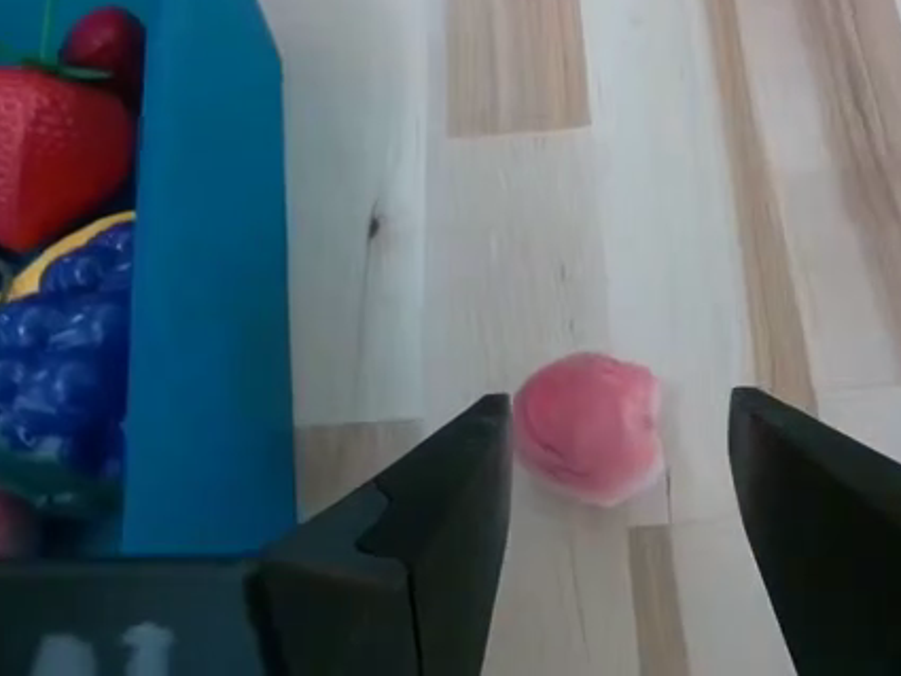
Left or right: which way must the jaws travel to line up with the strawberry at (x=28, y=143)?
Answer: left
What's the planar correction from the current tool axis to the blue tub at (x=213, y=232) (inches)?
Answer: left by 2.8 / up by 1.0
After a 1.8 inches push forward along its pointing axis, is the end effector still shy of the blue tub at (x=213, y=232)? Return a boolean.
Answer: False
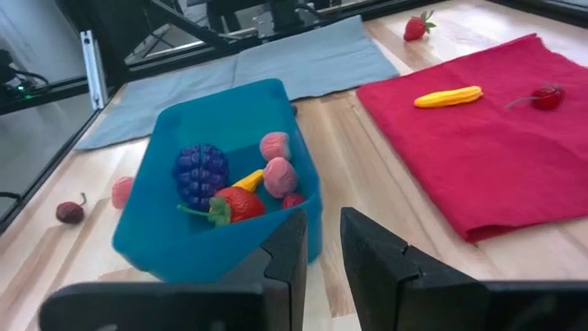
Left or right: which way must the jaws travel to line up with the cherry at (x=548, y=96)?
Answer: right
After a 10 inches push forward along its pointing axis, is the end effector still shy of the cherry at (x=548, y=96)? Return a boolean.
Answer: False
